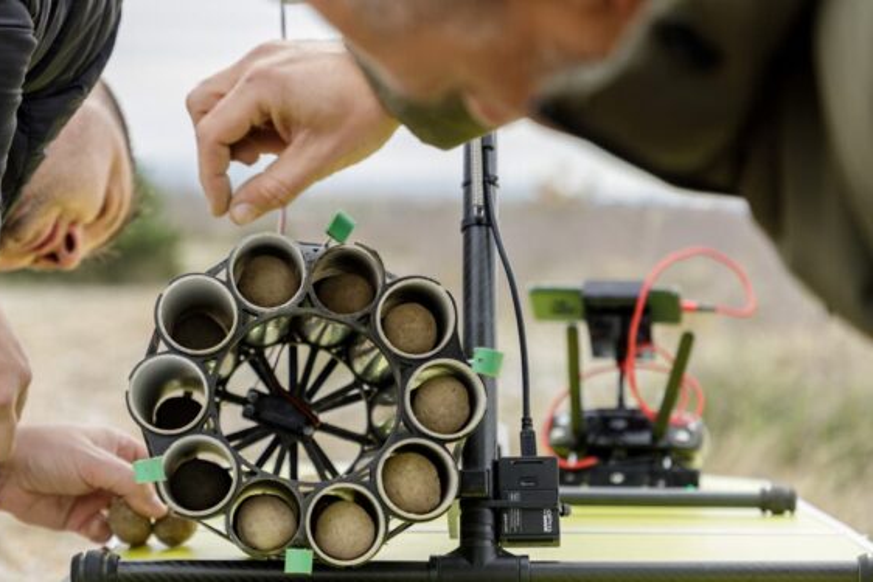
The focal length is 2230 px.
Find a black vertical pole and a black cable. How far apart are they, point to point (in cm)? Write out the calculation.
Black vertical pole: at (479, 339), depth: about 154.4 cm
Black cable: at (525, 356), depth: about 154.6 cm
Offset across the image: about 3.5 cm
Depth offset = 154.6 - 154.4 = 0.2 cm
Straight-line distance = sqrt(offset across the image^2 + depth offset^2) = sqrt(3.5^2 + 0.2^2) = 3.5 cm
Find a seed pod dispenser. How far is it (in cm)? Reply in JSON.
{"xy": [306, 398], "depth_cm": 158.1}
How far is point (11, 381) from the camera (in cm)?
167.9
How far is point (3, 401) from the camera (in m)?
1.683
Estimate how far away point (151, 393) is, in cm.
153.3
